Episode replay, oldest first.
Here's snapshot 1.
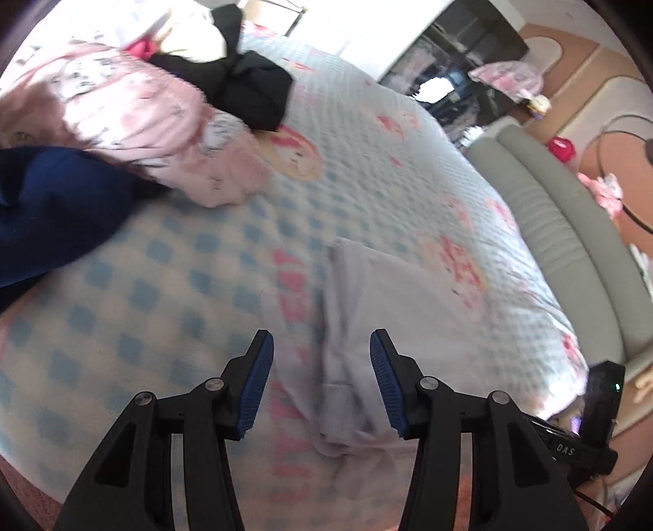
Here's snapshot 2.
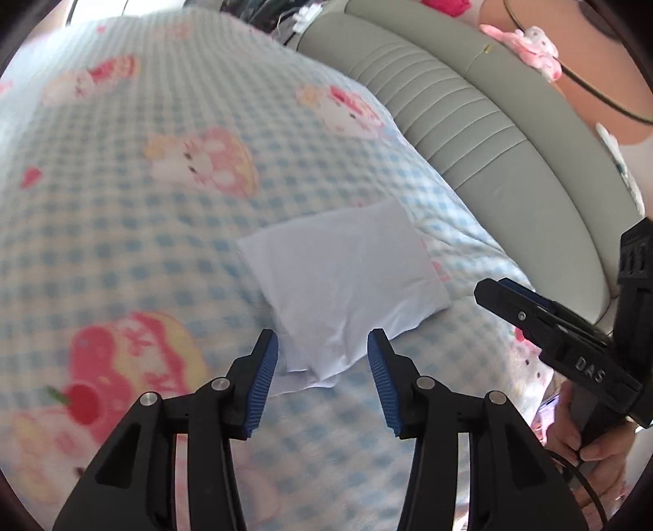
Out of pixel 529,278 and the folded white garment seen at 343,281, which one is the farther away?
pixel 529,278
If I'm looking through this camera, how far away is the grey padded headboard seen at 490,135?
44.9 cm
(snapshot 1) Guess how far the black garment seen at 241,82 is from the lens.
24.2 cm
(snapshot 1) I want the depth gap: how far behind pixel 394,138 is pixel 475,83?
73.9 cm
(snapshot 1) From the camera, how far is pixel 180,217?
14.7 cm
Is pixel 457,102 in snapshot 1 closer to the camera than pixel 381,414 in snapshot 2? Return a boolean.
false
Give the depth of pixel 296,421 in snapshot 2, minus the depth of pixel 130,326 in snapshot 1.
8.8 cm
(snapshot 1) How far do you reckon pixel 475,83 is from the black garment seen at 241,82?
231.9 cm
